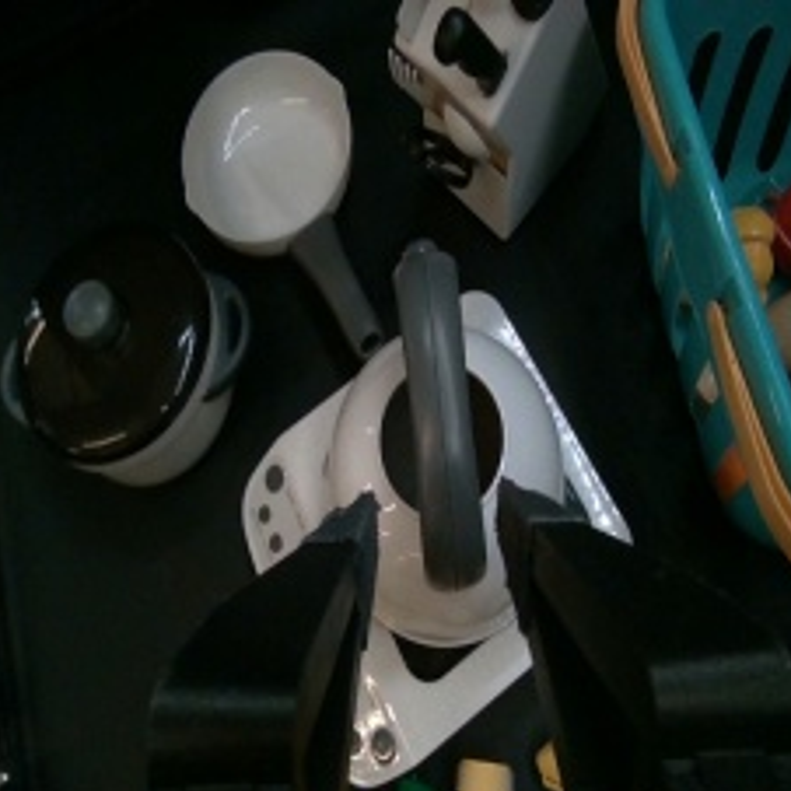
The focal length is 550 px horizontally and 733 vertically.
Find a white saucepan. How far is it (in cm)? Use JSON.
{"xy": [274, 145], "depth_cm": 40.1}
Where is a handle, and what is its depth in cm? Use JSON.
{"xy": [425, 390], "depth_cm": 19.7}
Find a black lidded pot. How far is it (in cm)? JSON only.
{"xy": [110, 355], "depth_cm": 29.9}
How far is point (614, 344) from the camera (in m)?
0.352
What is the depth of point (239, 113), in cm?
40.6
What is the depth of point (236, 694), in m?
0.072
